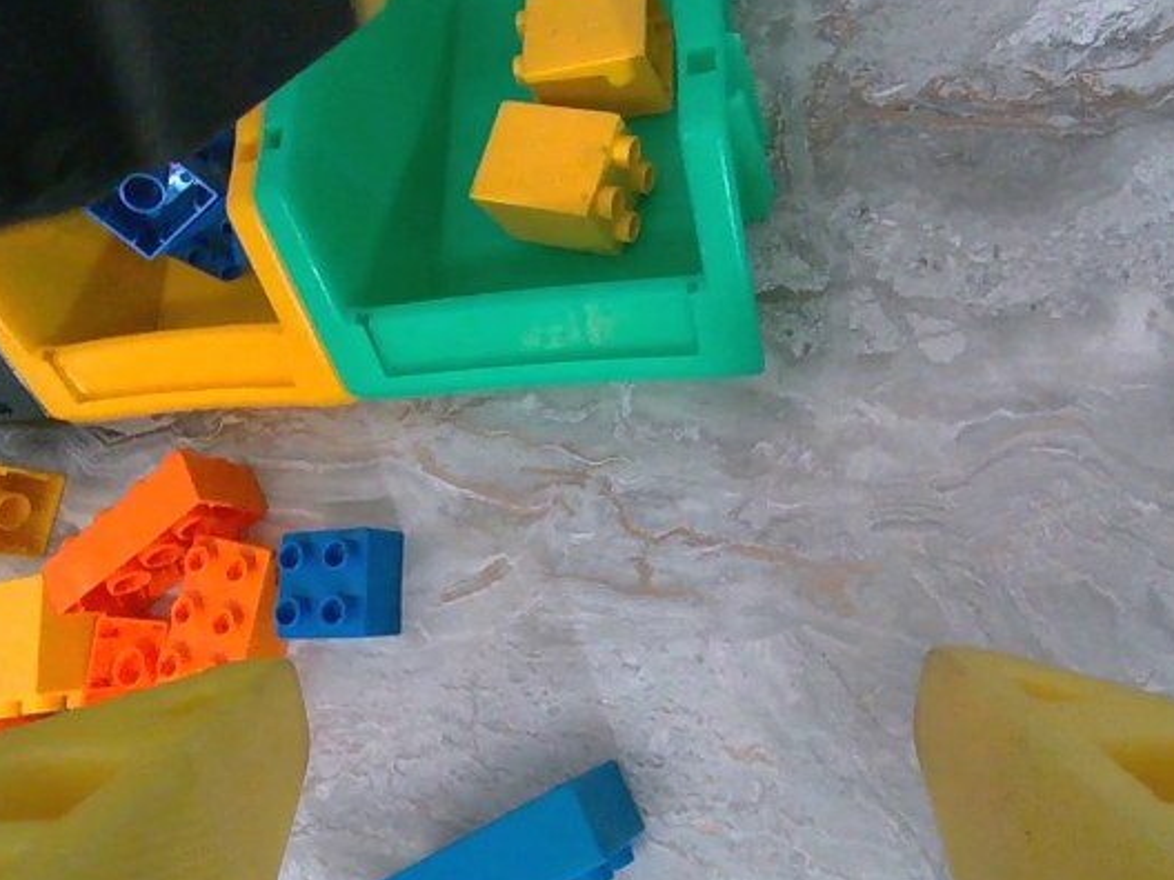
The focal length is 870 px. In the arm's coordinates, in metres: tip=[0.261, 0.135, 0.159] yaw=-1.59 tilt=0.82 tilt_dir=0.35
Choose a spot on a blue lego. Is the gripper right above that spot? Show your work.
Blue lego: pixel (339, 576)
Where the gripper would land: (818, 663)
Offset right in the picture ≈ -0.134 m
Offset up in the picture ≈ 0.025 m
Picture right, in the arm's axes = (cos(yaw), sin(yaw)) = (cos(-1.59), sin(-1.59)) = (-0.019, -1.000)
Picture up, in the arm's axes = (-sin(yaw), cos(yaw)) = (1.000, -0.019)
Move = offset right × picture right + offset up × picture up = -0.134 × (-0.019, -1.000) + 0.025 × (1.000, -0.019) = (0.028, 0.134) m
Target = tip + move = (0.261, 0.135) + (0.028, 0.134) = (0.289, 0.269) m
Length of the move = √(0.028² + 0.134²) = 0.137 m
Lined up (within 0.02 m)? 0.137 ≥ 0.02, so no
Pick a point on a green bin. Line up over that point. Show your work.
Green bin: pixel (428, 305)
Where the gripper would land: (818, 663)
Offset right in the picture ≈ -0.088 m
Offset up in the picture ≈ 0.093 m
Picture right, in the arm's axes = (cos(yaw), sin(yaw)) = (cos(-1.59), sin(-1.59)) = (-0.019, -1.000)
Picture up, in the arm's axes = (-sin(yaw), cos(yaw)) = (1.000, -0.019)
Move = offset right × picture right + offset up × picture up = -0.088 × (-0.019, -1.000) + 0.093 × (1.000, -0.019) = (0.095, 0.086) m
Target = tip + move = (0.261, 0.135) + (0.095, 0.086) = (0.356, 0.221) m
Length of the move = √(0.095² + 0.086²) = 0.128 m
Lined up to begin with (within 0.02 m)? 0.128 ≥ 0.02, so no
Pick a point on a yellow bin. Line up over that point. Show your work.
Yellow bin: pixel (87, 367)
Where the gripper would land: (818, 663)
Offset right in the picture ≈ -0.216 m
Offset up in the picture ≈ 0.093 m
Picture right, in the arm's axes = (cos(yaw), sin(yaw)) = (cos(-1.59), sin(-1.59)) = (-0.019, -1.000)
Picture up, in the arm's axes = (-sin(yaw), cos(yaw)) = (1.000, -0.019)
Move = offset right × picture right + offset up × picture up = -0.216 × (-0.019, -1.000) + 0.093 × (1.000, -0.019) = (0.097, 0.214) m
Target = tip + move = (0.261, 0.135) + (0.097, 0.214) = (0.358, 0.349) m
Length of the move = √(0.097² + 0.214²) = 0.235 m
Lined up to begin with (within 0.02 m)? 0.235 ≥ 0.02, so no
